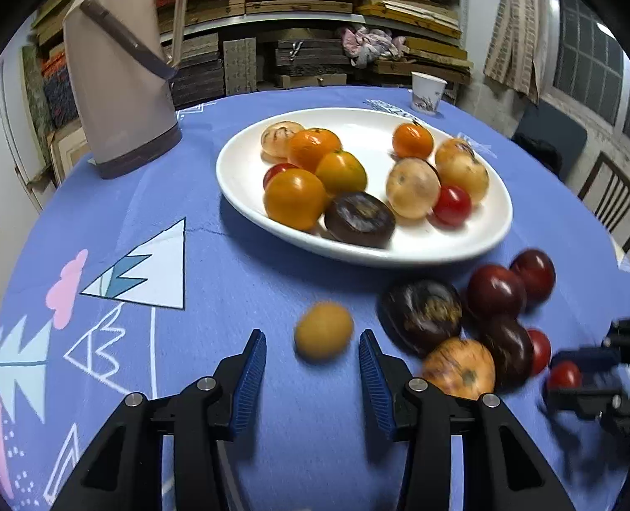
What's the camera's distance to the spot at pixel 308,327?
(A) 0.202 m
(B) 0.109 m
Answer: B
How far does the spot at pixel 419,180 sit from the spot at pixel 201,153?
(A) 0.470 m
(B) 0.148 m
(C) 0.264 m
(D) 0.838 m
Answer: C
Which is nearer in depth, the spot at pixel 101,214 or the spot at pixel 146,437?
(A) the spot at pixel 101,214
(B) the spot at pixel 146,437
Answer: B
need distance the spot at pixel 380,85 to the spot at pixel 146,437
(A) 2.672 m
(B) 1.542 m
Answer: B
